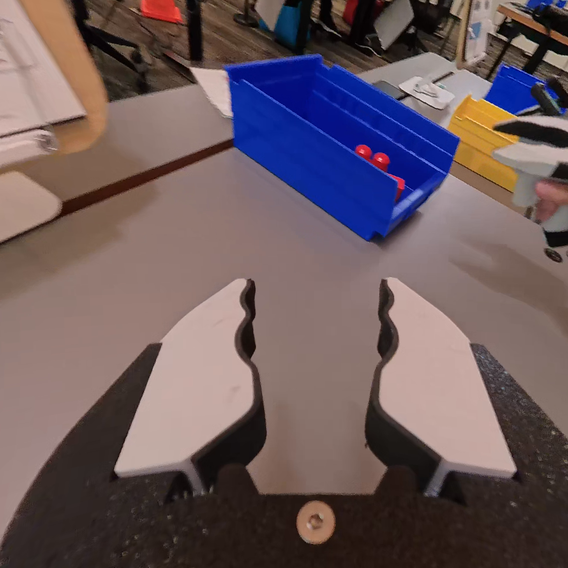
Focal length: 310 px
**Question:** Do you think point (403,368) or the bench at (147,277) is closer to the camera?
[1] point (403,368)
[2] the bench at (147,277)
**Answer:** 1

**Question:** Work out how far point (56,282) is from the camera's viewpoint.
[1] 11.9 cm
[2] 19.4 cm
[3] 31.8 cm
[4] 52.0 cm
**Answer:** 3

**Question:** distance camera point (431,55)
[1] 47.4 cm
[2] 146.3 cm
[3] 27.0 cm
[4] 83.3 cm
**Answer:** 2

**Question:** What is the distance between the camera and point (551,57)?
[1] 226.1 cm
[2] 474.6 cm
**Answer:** 2

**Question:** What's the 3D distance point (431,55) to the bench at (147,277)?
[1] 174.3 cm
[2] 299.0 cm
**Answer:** 1

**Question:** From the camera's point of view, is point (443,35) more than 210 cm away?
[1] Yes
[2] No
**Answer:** 1

